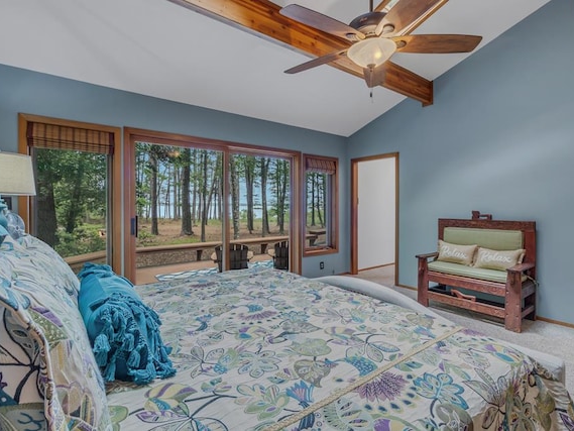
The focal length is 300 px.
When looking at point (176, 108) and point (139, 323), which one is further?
point (176, 108)

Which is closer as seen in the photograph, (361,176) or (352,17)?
(352,17)

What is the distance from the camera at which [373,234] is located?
6.15m

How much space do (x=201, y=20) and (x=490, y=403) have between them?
3.12 m

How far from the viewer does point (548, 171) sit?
3290 mm

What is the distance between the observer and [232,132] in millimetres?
4072

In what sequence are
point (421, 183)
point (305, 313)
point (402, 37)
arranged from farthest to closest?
point (421, 183)
point (402, 37)
point (305, 313)

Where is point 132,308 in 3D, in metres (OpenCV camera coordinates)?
(-0.54, 0.33, 1.07)

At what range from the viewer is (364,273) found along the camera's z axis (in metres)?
5.70

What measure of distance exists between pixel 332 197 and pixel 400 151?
134cm

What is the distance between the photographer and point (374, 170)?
6.17 m

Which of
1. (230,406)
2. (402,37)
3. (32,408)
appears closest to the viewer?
(32,408)

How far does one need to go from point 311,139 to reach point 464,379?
4310mm

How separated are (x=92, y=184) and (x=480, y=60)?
4.76 metres

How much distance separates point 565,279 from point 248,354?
371cm

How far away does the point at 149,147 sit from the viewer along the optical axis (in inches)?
141

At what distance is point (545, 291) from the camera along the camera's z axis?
334 cm

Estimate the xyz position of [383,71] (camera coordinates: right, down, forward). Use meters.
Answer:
(0.81, -1.21, 2.55)

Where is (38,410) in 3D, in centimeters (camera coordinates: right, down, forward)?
(-43, 34, 53)

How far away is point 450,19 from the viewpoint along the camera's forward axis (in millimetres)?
3152

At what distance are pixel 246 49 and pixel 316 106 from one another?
1.48 metres

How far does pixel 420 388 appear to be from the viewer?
3.11ft

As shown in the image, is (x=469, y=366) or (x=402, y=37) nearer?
(x=469, y=366)
